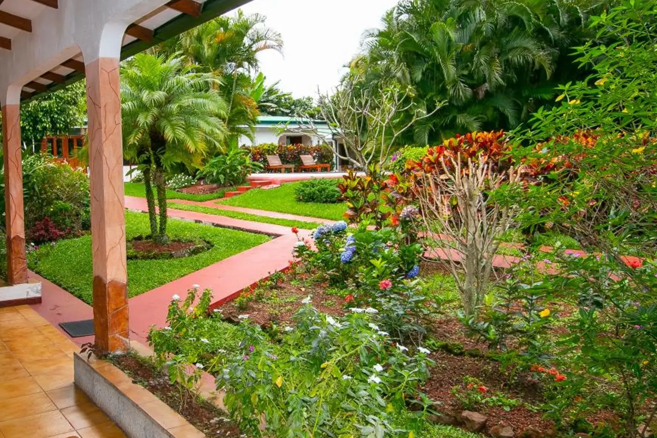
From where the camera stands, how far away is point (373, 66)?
2045cm

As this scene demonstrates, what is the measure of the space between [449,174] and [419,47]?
14270 millimetres

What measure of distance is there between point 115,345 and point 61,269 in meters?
5.11

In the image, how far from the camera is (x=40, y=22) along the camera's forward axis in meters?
5.44

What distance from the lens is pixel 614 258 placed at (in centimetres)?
287

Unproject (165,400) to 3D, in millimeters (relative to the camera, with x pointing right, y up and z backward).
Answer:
(-1028, -1143, -3683)

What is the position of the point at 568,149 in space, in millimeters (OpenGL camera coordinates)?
(1090, 326, -2927)

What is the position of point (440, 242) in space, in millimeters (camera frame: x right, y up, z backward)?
(1039, -220, -5872)

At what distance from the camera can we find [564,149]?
294 cm

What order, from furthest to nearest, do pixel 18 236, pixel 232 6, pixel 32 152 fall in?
pixel 32 152 > pixel 18 236 > pixel 232 6

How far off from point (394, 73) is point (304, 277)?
1326 cm

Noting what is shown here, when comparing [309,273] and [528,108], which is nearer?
[309,273]

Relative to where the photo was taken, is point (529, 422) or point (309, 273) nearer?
point (529, 422)

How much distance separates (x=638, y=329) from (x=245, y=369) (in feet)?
5.76

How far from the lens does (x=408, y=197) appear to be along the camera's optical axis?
788cm

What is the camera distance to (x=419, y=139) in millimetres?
19335

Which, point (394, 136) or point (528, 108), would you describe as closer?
point (394, 136)

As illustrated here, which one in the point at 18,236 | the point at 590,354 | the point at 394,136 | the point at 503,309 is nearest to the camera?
the point at 590,354

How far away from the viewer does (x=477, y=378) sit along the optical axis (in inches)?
179

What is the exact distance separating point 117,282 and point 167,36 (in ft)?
7.44

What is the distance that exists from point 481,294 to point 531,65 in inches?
633

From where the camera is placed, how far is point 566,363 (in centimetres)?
297

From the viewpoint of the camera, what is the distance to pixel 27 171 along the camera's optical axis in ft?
39.9
